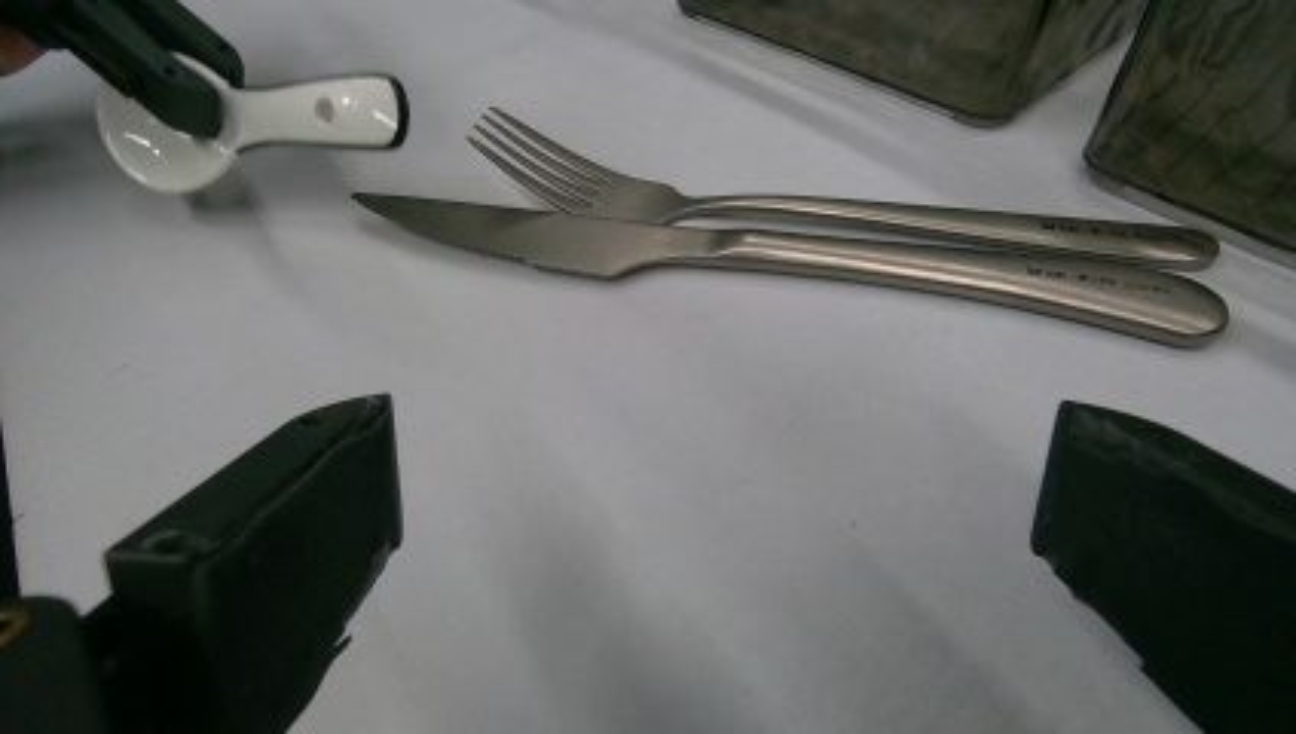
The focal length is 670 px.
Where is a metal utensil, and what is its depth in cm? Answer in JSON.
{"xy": [1150, 304], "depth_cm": 14.2}
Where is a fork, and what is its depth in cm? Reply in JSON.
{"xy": [579, 185], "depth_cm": 20.3}
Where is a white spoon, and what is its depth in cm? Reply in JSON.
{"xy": [349, 111], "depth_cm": 19.1}
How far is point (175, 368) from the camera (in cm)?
18.4
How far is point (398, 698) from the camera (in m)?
0.118
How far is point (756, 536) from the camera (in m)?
0.127
